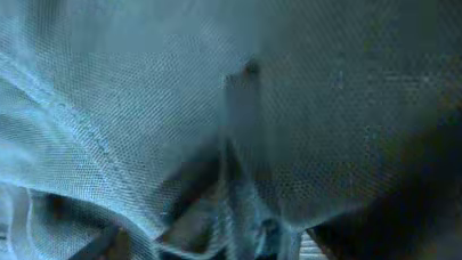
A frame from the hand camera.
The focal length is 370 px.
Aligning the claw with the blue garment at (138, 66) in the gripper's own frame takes 0.021 m to the left and 0.039 m up.
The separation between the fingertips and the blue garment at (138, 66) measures 0.052 m.
